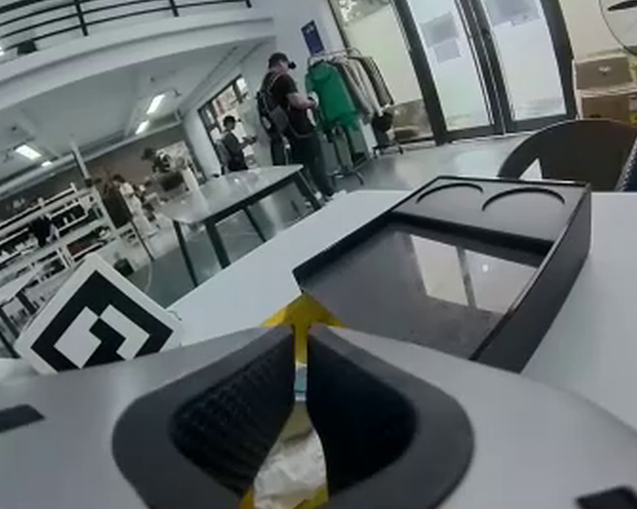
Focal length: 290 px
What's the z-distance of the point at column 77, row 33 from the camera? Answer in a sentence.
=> The camera is separated from the point at column 77, row 33 by 2.11 m.
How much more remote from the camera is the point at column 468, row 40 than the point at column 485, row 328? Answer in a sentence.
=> The point at column 468, row 40 is farther from the camera than the point at column 485, row 328 by 2.16 m.
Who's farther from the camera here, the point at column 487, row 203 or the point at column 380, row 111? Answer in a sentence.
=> Of the pair the point at column 487, row 203 and the point at column 380, row 111, the one farther out is the point at column 380, row 111.
